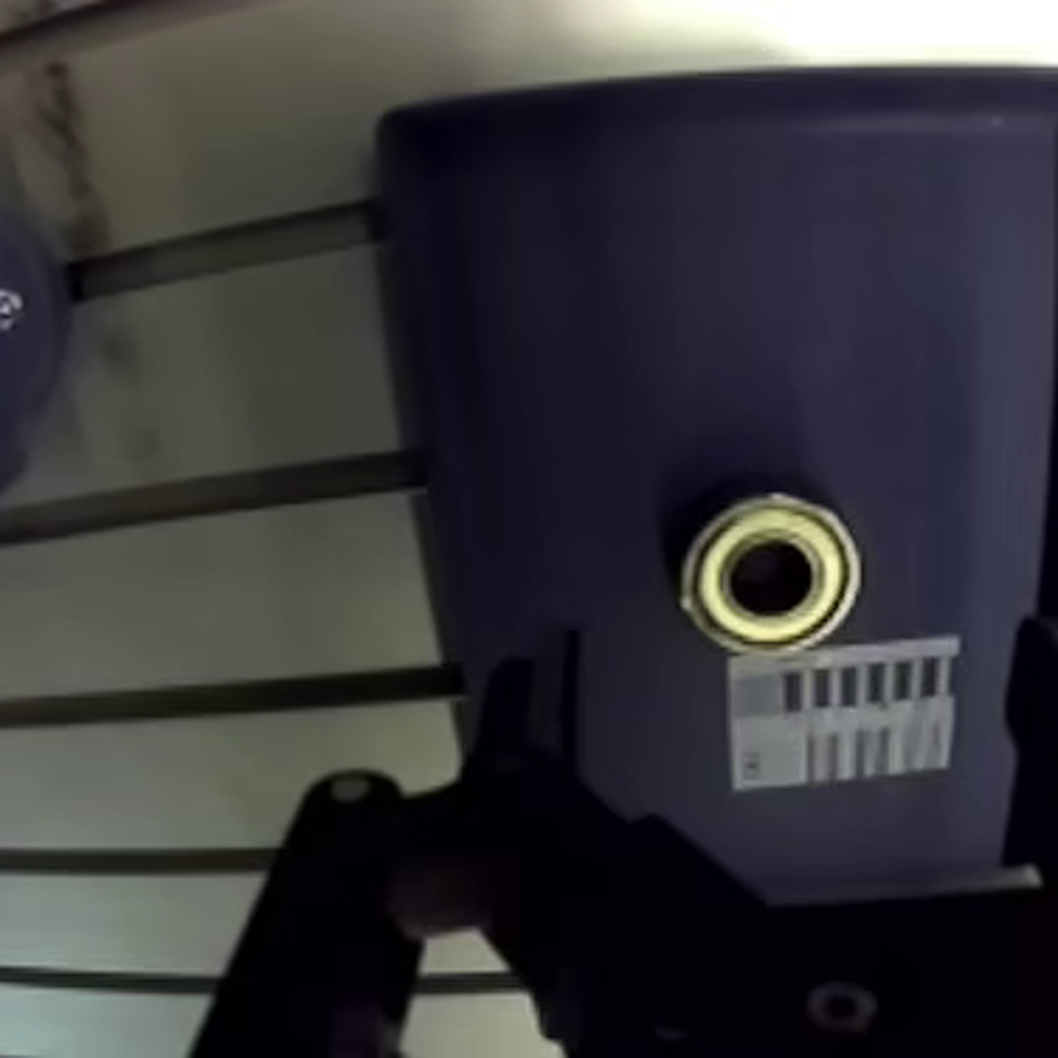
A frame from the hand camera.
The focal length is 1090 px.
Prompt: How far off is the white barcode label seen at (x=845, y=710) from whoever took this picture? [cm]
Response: Roughly 22.9 centimetres

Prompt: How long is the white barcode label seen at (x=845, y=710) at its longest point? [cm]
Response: Roughly 5.0 centimetres

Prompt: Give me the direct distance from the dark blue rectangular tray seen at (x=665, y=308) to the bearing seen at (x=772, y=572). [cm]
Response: Roughly 5.6 centimetres

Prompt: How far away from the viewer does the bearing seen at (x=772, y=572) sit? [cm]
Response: Roughly 21.0 centimetres

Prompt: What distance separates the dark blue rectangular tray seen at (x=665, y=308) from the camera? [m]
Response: Roughly 0.192 metres

